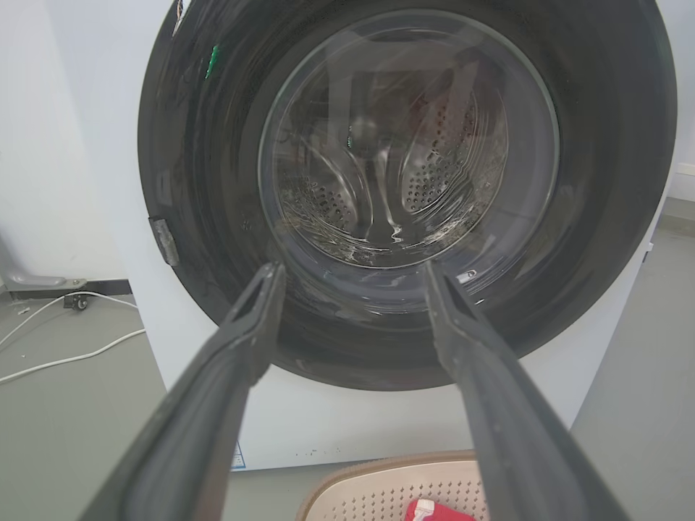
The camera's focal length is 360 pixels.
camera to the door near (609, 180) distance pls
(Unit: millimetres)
331
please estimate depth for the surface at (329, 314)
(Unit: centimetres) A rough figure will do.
41
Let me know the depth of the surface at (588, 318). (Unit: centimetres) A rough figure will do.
46
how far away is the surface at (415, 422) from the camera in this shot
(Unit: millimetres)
533
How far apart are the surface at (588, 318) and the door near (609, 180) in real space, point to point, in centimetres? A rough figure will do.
21
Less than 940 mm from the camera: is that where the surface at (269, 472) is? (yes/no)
Yes.
